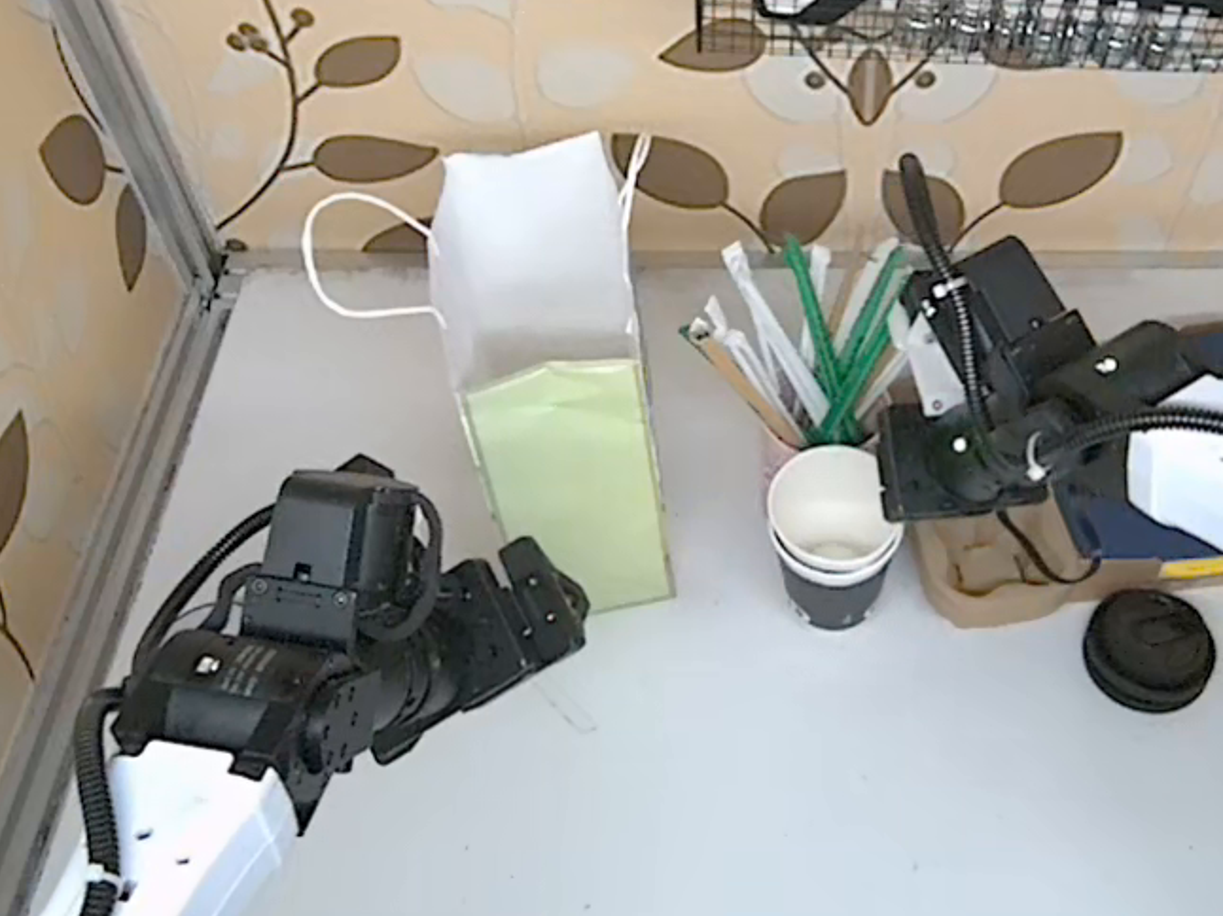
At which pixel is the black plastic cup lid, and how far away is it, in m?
(1146, 650), 0.963 m
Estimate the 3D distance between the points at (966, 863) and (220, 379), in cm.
71.2
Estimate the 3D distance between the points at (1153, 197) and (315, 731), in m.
0.893
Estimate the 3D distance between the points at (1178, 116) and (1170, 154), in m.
0.039
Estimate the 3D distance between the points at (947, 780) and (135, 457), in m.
0.718
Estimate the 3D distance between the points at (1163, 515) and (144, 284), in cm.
92.5
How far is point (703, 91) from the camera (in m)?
1.123
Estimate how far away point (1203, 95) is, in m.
1.129
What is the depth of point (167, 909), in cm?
47.5
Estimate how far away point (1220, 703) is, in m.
0.962
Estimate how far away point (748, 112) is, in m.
1.139
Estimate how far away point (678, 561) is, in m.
1.035
